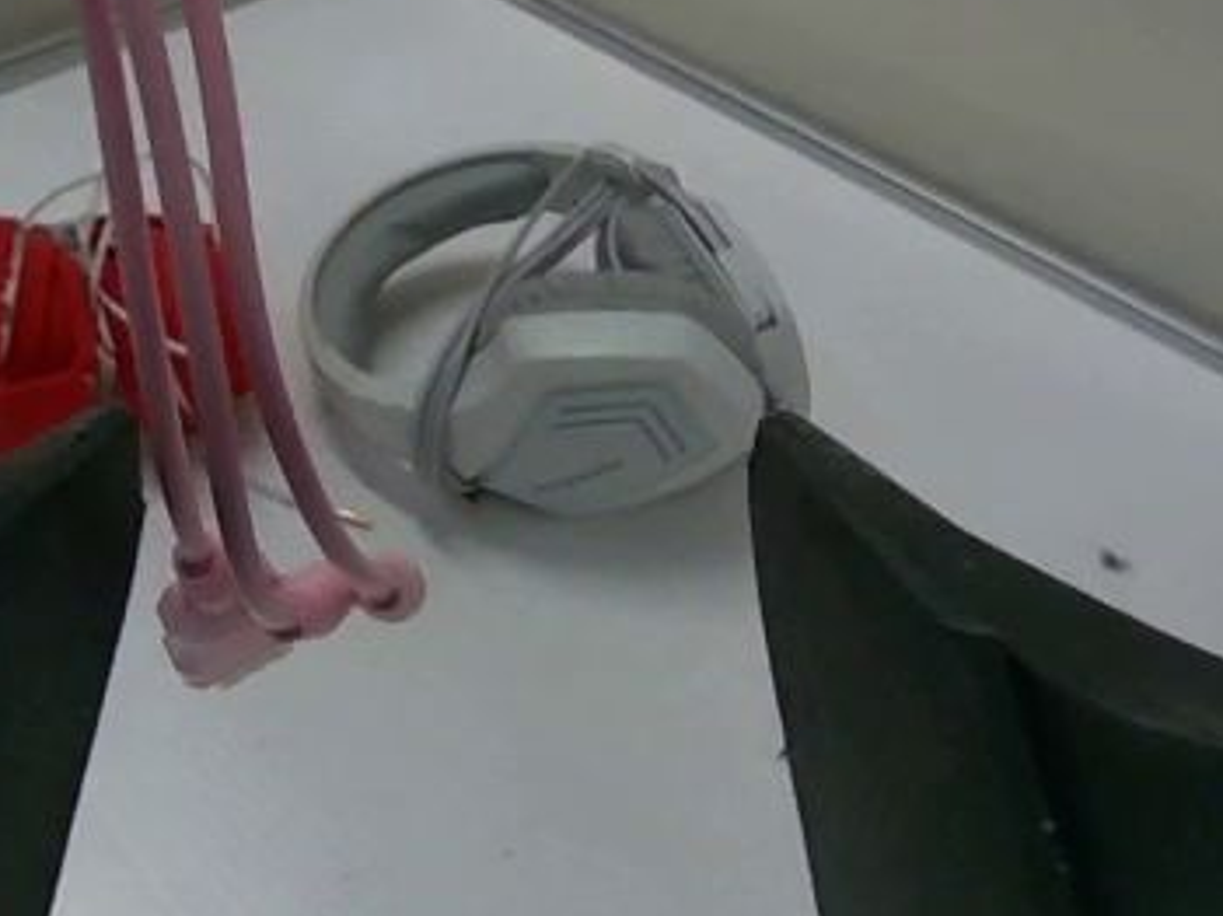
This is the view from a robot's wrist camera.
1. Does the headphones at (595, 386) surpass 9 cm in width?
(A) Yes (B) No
A
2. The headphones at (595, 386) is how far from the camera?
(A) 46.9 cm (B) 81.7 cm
A
